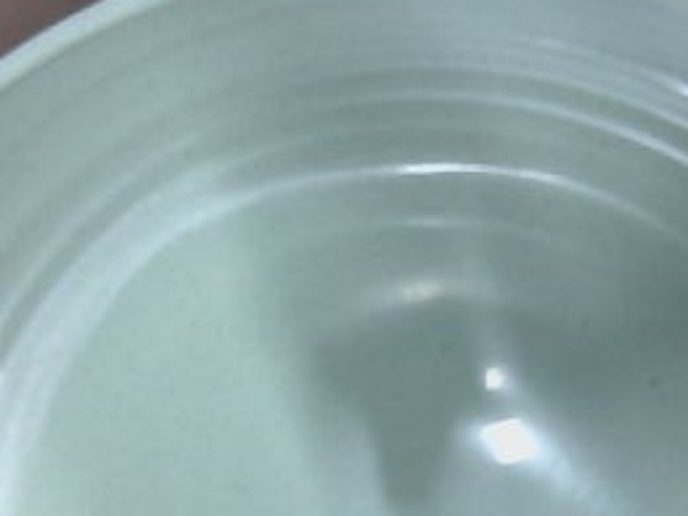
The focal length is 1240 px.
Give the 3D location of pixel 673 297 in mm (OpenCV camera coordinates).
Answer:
(45, 5, 167)

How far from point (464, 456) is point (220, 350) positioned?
39 millimetres

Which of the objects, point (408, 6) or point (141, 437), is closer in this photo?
point (408, 6)

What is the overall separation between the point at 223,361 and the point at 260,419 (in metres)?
0.010

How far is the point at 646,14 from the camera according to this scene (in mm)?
147

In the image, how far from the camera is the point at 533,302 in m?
0.173

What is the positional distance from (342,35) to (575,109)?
0.031 meters

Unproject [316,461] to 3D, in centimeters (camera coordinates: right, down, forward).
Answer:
(-0.4, 3.0, 18.7)

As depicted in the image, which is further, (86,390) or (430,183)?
(86,390)

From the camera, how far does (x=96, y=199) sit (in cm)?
17.9

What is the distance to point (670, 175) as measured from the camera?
0.160 metres

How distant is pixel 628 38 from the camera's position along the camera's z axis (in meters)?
0.151

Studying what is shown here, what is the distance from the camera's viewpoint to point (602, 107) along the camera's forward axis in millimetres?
158

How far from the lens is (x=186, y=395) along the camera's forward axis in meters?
0.189

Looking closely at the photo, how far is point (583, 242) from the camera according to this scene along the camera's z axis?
16.8cm

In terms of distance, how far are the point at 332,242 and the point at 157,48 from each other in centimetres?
3.6

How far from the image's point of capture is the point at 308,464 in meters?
0.187

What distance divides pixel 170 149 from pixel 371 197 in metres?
0.028

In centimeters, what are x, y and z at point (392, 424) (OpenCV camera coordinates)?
(0.7, 2.5, 18.3)

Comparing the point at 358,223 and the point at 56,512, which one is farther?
the point at 56,512
